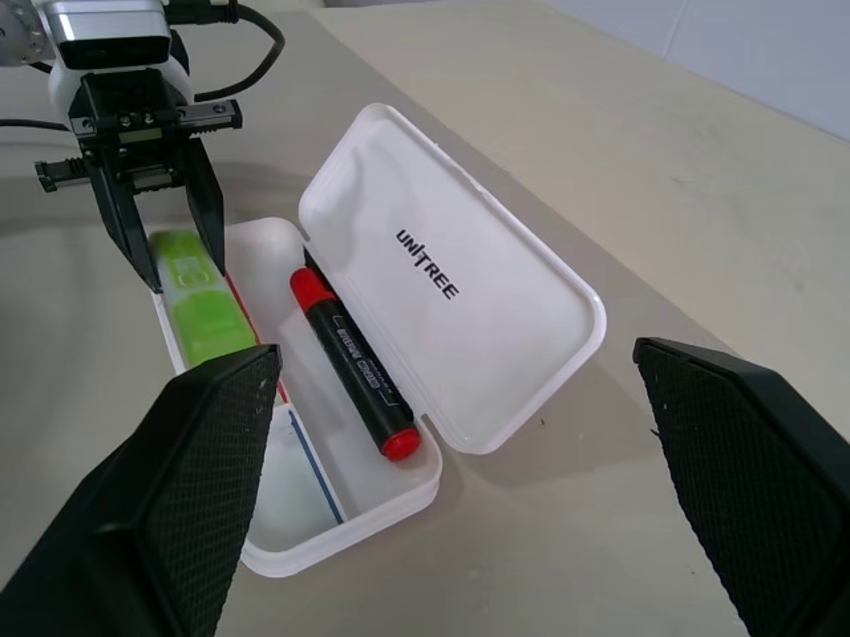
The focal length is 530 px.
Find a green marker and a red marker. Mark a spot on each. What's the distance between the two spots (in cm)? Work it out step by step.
Green marker: at (210, 325), depth ~ 24.9 cm
Red marker: at (376, 398), depth ~ 24.2 cm
Difference across the image ~ 8.6 cm
Depth difference = 24.9 - 24.2 = 0.7 cm
Total distance = sqrt(difference across the image**2 + depth difference**2) = sqrt(8.6**2 + 0.7**2) = 8.6 cm
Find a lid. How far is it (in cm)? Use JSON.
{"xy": [480, 321], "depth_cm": 23.8}
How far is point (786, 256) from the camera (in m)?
0.39
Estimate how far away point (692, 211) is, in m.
0.43
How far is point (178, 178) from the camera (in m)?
0.29
